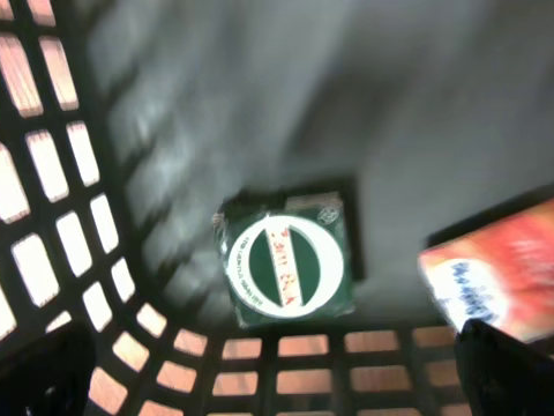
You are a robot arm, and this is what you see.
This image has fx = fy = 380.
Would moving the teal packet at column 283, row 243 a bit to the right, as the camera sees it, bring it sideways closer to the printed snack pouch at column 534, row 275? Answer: Yes
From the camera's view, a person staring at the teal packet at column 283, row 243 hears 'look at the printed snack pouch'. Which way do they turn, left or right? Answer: Right
